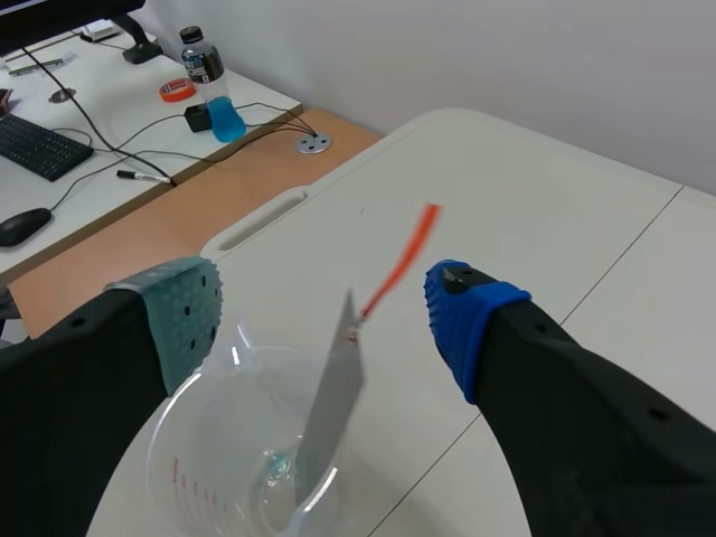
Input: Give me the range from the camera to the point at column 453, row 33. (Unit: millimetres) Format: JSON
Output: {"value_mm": 613}
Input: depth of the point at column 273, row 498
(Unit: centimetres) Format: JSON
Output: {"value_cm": 25.5}
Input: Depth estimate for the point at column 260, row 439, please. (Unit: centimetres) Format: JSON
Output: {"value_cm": 27.0}
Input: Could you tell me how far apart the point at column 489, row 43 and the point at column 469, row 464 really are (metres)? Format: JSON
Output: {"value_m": 0.536}
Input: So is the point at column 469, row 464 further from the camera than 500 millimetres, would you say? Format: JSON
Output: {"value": false}
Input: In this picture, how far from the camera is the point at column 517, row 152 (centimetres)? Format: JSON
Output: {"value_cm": 44.3}
